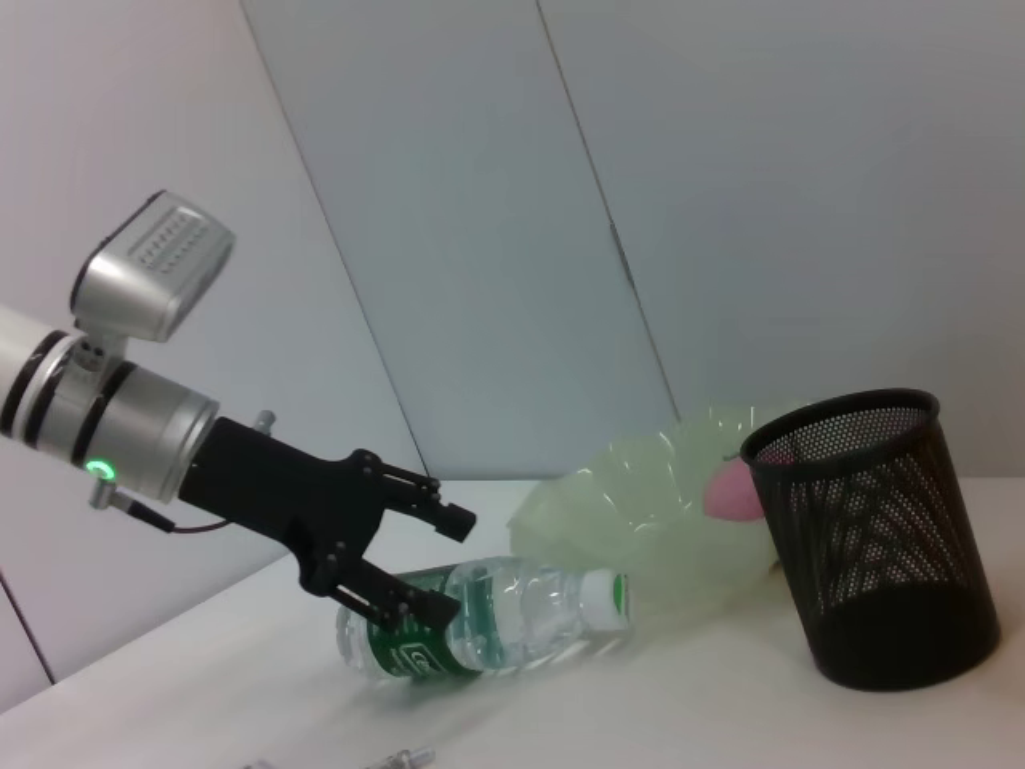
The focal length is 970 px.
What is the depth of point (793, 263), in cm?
59.7
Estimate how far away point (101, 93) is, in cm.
86.7
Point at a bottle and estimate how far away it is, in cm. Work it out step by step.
Pixel: (524, 612)
Endpoints: (473, 561), (492, 668)
Span in pixels = √((492 − 473)² + (668 − 561)²) = 109 px
Real span ≈ 5.7 cm
Distance from the camera = focal length × real span ÷ span in pixels = 970 × 5.7 ÷ 109 = 50.7 cm
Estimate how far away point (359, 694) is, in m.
0.58
